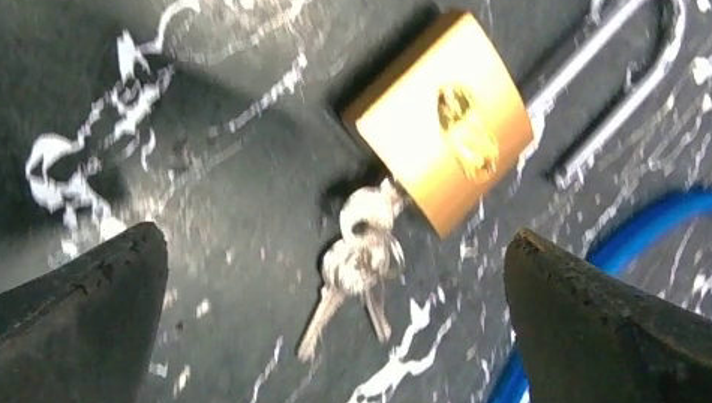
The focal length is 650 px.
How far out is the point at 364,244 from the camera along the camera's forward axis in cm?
20.1

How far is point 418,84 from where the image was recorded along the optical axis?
0.569 ft

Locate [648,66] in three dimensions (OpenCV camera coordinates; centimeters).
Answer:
(11.1, -5.1, 24.4)

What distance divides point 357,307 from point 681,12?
16.1 cm

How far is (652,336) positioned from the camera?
0.284 feet

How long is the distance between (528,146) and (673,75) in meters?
0.078

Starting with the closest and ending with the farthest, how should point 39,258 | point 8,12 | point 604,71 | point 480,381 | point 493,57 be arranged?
point 8,12
point 39,258
point 493,57
point 604,71
point 480,381

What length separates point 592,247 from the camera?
0.273 m

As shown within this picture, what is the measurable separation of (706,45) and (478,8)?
0.126 meters

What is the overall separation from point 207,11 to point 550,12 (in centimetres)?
11.5

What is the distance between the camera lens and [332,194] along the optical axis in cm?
19.1

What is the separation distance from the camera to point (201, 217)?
172mm

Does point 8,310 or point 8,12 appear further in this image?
point 8,12

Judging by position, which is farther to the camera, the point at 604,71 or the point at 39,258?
the point at 604,71

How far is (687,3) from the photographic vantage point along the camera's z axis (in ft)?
0.798

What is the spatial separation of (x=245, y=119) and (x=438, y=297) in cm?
10.5

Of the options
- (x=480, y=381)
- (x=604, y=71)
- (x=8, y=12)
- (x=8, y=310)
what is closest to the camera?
(x=8, y=310)

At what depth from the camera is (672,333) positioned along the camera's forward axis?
0.088 meters

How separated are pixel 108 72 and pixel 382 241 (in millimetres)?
98

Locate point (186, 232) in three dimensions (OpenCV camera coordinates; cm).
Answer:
(-4.5, 0.8, 17.1)

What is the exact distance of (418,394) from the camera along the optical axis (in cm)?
25.2

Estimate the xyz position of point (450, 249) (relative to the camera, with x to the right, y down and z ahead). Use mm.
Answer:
(33, 16, 227)

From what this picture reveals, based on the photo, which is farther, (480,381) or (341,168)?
(480,381)
